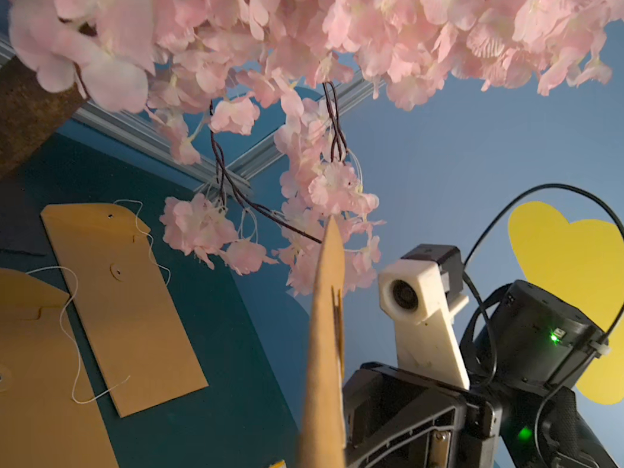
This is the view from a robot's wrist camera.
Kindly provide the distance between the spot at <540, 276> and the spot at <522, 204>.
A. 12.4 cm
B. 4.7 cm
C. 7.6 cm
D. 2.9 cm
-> A
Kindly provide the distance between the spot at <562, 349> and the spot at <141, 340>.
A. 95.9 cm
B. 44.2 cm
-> B
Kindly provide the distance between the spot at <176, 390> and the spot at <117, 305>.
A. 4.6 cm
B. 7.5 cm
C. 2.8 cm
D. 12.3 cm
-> D
